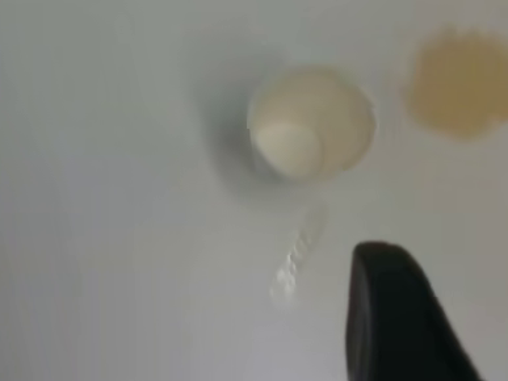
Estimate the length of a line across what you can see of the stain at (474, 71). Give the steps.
True size ≈ 9.8 cm
Endpoints: (457, 138), (485, 32)
Apparent size = √((485 - 457)² + (138 - 32)²) = 110 px
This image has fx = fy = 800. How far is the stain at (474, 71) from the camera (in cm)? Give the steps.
Depth = focal length × true size / apparent size = 800 × 9.8 / 110 = 71.3 cm
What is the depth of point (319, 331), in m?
0.626
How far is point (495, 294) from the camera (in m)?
0.635
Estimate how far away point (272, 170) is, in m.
0.585
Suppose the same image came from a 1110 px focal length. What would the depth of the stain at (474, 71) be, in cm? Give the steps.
Depth = focal length × true size / apparent size = 1110 × 9.8 / 110 = 98.9 cm
